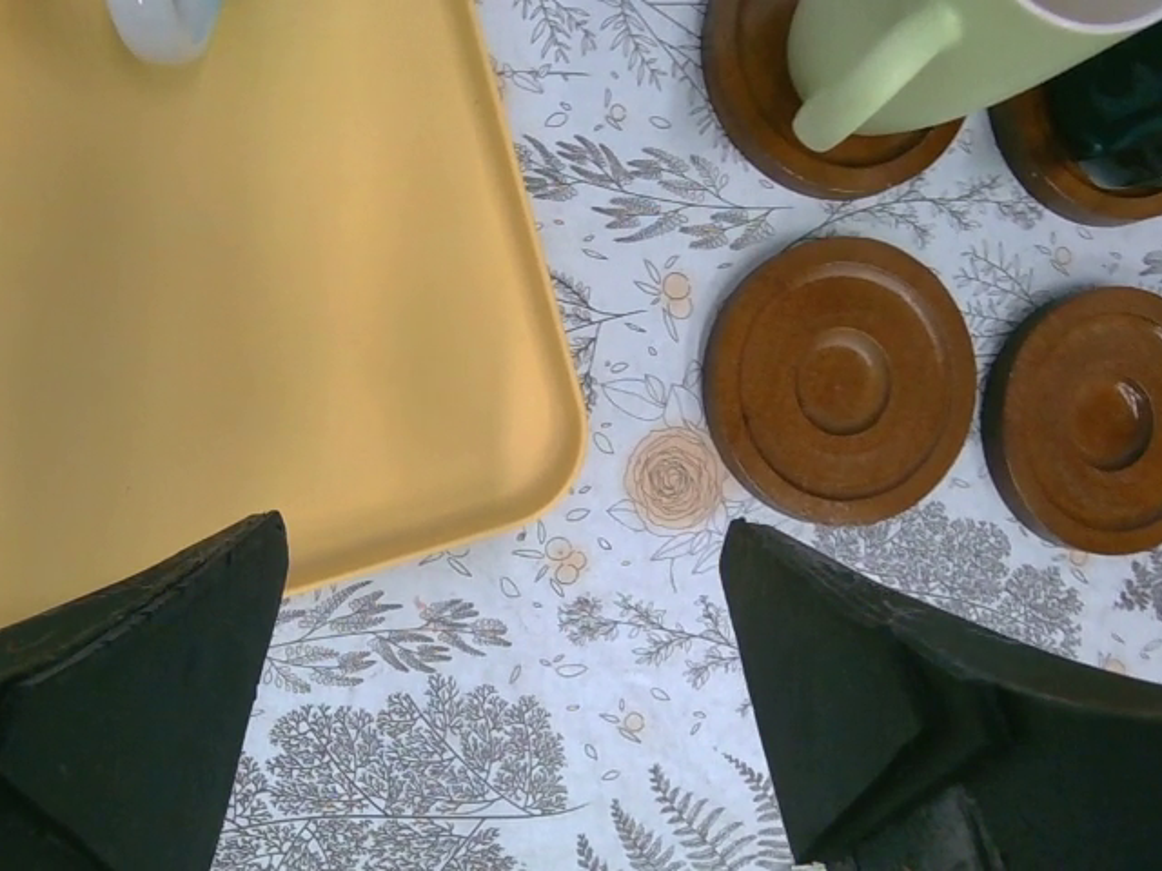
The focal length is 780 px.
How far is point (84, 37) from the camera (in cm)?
25.6
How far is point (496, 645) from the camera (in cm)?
28.3
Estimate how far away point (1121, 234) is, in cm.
32.5
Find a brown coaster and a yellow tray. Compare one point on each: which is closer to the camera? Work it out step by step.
Brown coaster: at (841, 367), depth ~ 29.8 cm
Yellow tray: at (187, 303), depth ~ 26.3 cm
Depths: 26.3 < 29.8
Answer: yellow tray
